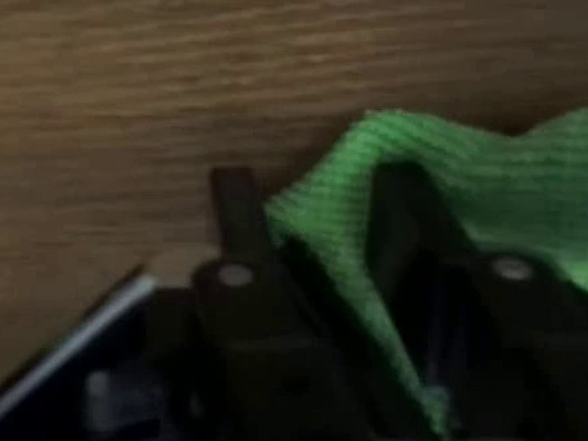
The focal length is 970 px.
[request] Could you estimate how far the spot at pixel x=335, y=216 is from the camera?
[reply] 15.3 centimeters.
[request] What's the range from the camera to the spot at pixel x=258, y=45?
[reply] 17.7 centimeters.
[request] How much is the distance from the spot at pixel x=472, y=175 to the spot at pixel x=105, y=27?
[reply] 7.1 centimeters.
